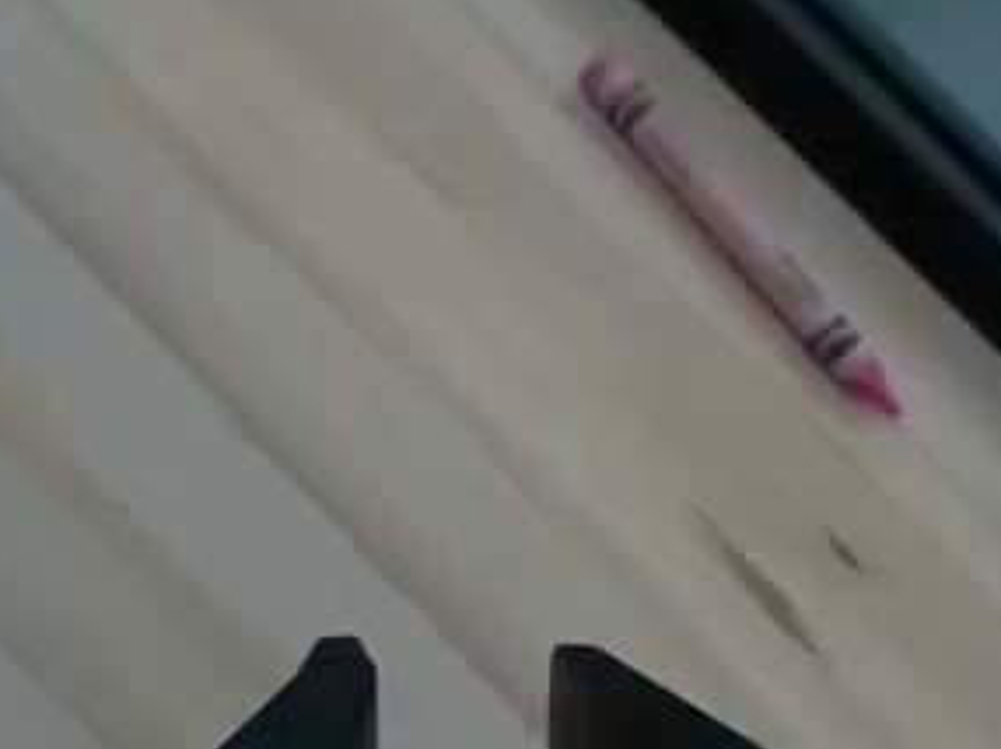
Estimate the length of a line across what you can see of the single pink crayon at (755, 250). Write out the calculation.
True size ≈ 9.2 cm
Opposite edges: (589, 61), (900, 416)
Size in the image = √((900 - 589)² + (416 - 61)²) = 472 px
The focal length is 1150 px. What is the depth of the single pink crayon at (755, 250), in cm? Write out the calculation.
Distance = focal length · true size / size in the image = 1150 · 9.2 / 472 = 22.4 cm
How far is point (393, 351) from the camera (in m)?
0.198
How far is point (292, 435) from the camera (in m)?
0.189
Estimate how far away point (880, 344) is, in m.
0.225
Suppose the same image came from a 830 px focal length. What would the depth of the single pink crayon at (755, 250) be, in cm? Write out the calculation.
Distance = focal length · true size / size in the image = 830 · 9.2 / 472 = 16.2 cm
